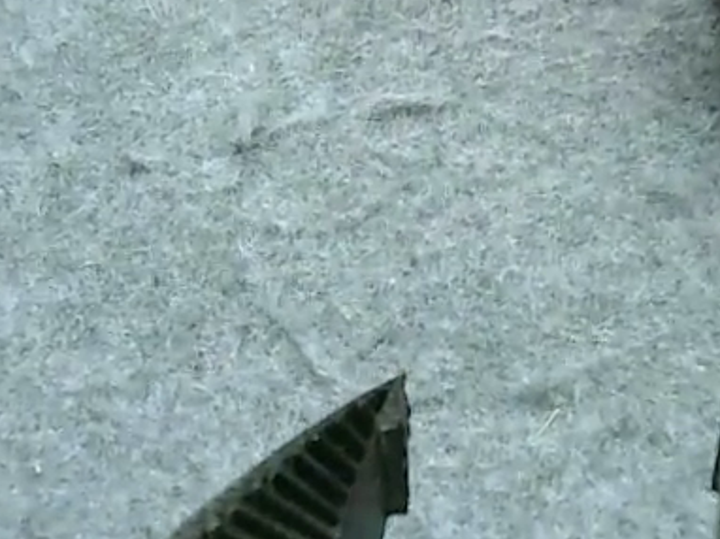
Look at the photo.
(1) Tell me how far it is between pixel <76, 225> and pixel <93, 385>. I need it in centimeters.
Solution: 3.8 cm.
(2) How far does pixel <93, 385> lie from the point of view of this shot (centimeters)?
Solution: 19.4 cm.
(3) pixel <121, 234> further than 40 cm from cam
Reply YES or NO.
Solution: NO.
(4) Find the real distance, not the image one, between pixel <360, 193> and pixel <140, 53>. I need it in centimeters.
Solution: 6.8 cm.
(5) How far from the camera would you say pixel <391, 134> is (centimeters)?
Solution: 19.1 cm.
